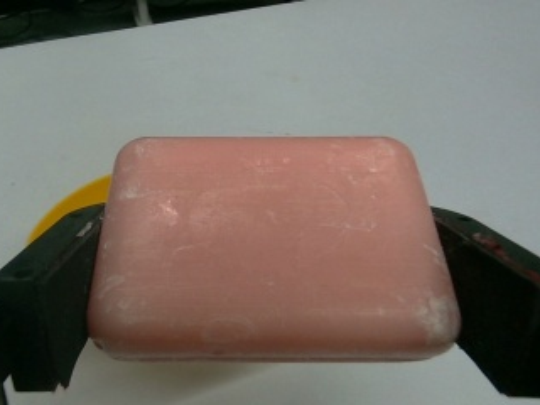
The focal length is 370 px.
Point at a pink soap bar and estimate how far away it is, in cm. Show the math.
Position in the image: (272, 259)
Opposite edges: (100, 248), (441, 248)
Size in the image = 441 − 100 = 341 px
Physical size ≈ 7.1 cm
Distance from the camera = focal length × physical size ÷ size in the image = 370 × 7.1 ÷ 341 = 7.7 cm
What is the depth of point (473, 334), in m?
0.07
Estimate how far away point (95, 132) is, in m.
0.28
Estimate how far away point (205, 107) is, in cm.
29.6
